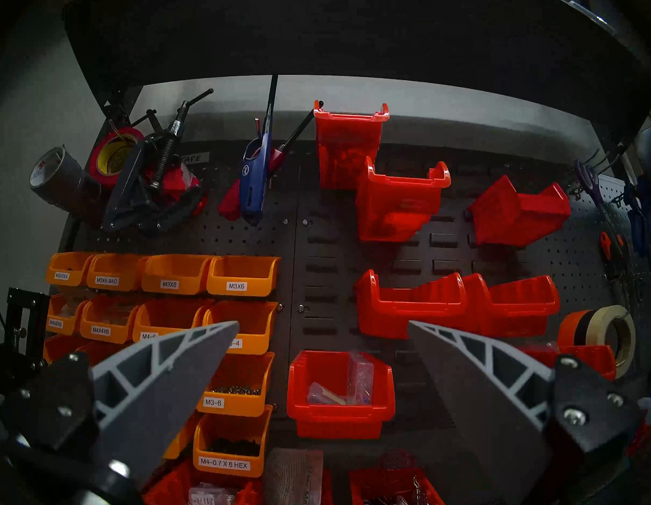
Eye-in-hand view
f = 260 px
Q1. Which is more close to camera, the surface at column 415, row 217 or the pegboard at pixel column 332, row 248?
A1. The surface at column 415, row 217.

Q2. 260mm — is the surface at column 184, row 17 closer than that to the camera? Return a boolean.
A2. False

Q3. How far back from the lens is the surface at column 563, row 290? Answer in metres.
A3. Approximately 0.440m.

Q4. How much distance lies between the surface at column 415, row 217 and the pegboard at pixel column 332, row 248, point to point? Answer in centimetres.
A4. Approximately 16.0cm.

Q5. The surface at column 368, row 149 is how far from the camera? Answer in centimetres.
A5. Approximately 36.5cm.

